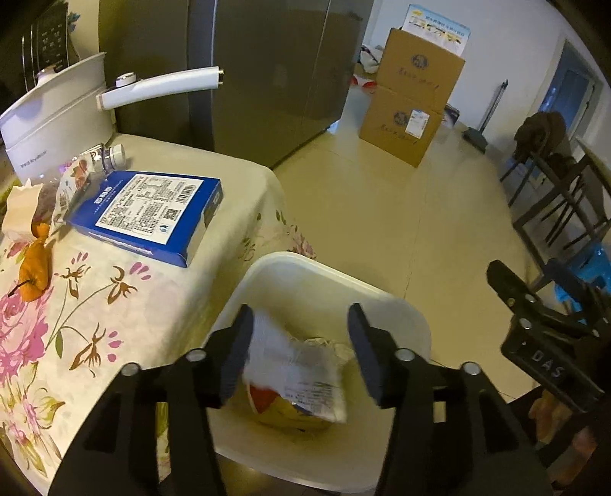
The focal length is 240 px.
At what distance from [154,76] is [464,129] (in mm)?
2464

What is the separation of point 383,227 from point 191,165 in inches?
22.78

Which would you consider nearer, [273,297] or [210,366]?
[210,366]

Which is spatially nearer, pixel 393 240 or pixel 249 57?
pixel 249 57

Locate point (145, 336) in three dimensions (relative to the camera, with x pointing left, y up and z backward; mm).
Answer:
(116, -63, -140)

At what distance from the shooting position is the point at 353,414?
11.70 inches

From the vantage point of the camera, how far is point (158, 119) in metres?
0.416

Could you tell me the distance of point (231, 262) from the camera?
0.222m

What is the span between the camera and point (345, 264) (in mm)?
584

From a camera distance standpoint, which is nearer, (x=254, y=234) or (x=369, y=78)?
(x=254, y=234)

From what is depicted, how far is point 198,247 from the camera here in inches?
7.57

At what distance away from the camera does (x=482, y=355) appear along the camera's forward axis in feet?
1.606

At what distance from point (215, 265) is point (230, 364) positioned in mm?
133

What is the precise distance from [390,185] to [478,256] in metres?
0.448

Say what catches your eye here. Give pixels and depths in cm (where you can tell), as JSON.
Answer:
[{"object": "white bin", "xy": [386, 296], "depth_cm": 25.1}, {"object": "floral tablecloth", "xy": [115, 305], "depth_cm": 14.6}, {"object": "white tissue", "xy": [21, 210]}, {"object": "blurred white printed wrapper", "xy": [294, 372]}, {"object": "blue box", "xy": [149, 214], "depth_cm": 17.4}, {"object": "orange peel", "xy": [34, 267]}]

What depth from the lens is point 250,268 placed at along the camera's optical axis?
9.52 inches

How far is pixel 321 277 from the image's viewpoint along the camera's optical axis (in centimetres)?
26.3

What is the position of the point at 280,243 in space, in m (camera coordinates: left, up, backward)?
(0.027, 0.012, -0.311)
